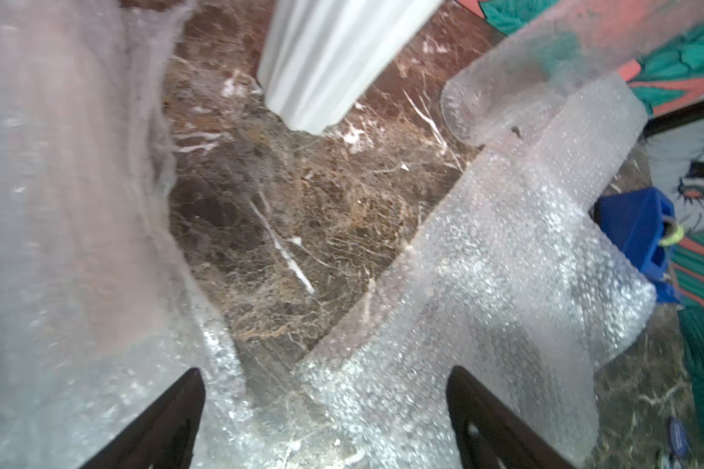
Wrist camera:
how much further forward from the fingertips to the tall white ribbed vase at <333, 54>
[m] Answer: 0.122 metres.
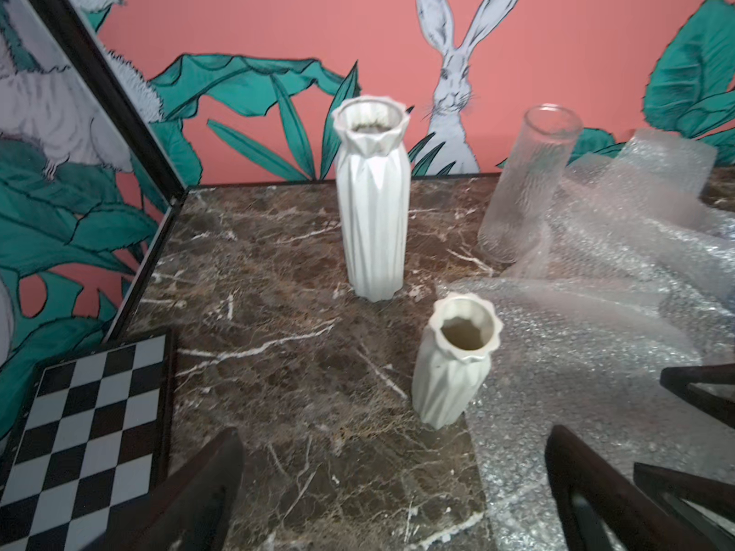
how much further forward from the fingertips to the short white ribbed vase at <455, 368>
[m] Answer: 0.111 metres.
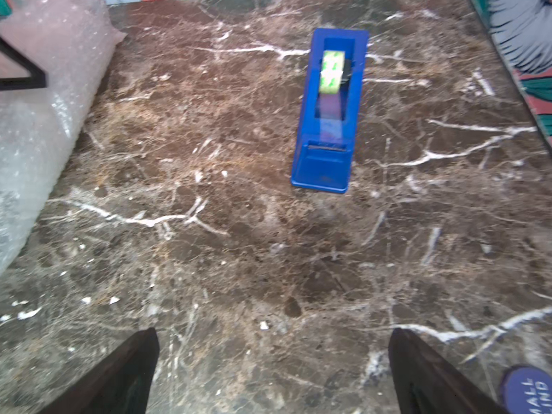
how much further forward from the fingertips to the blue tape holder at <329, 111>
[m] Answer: 0.182 metres.
